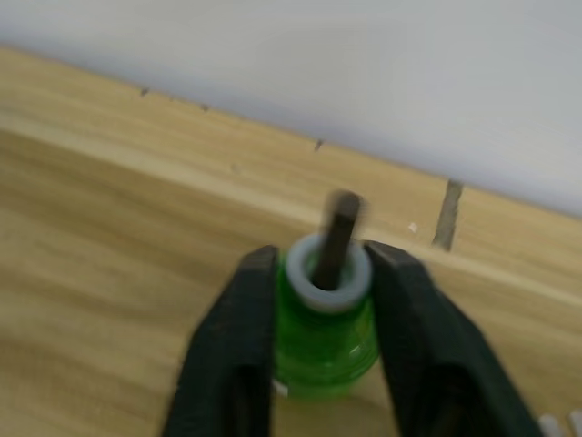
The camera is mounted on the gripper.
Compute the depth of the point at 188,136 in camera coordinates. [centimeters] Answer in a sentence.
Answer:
Seen from the camera, the point at 188,136 lies at a depth of 18.9 cm.
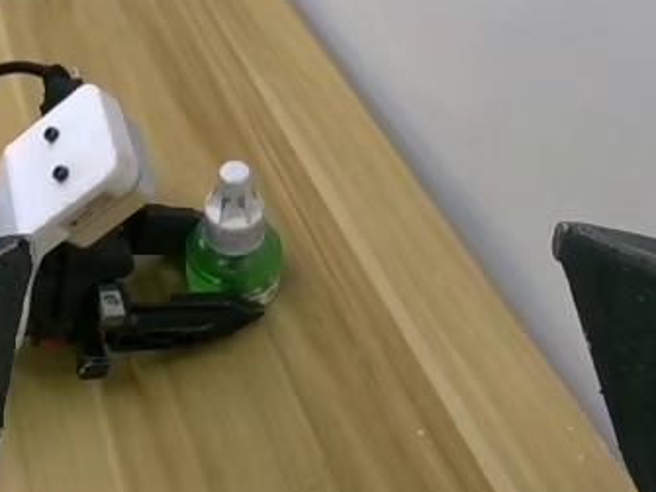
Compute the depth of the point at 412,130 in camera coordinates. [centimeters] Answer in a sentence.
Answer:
Seen from the camera, the point at 412,130 lies at a depth of 45.1 cm.
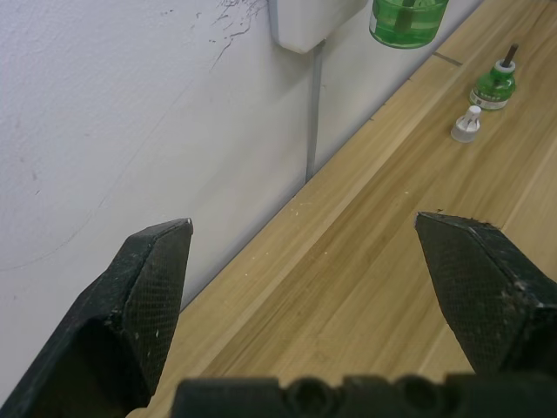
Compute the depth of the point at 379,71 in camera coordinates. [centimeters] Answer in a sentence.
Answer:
Seen from the camera, the point at 379,71 lies at a depth of 40.3 cm.
